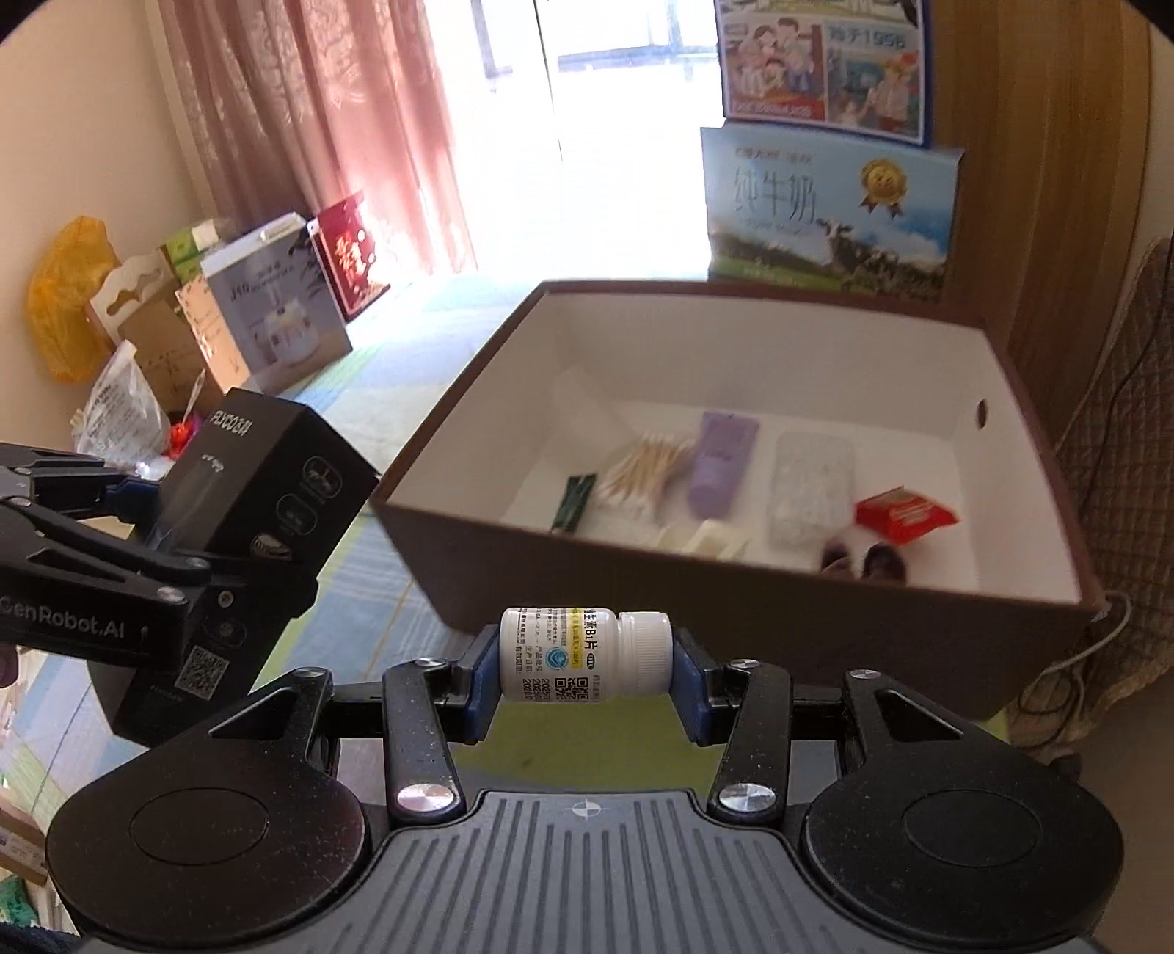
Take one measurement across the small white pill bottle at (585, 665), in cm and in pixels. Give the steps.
Real size ≈ 2.3 cm
Opposite edges: (585, 607), (585, 701)
Apparent size = 701 − 607 = 94 px
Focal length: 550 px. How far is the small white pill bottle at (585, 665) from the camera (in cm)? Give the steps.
Distance from the camera = focal length × real size / apparent size = 550 × 2.3 / 94 = 13.5 cm
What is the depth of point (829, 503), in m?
0.325
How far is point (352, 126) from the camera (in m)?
1.226
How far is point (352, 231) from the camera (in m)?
0.638
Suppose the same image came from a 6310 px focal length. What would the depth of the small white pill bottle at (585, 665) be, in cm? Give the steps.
Distance from the camera = focal length × real size / apparent size = 6310 × 2.3 / 94 = 154.4 cm
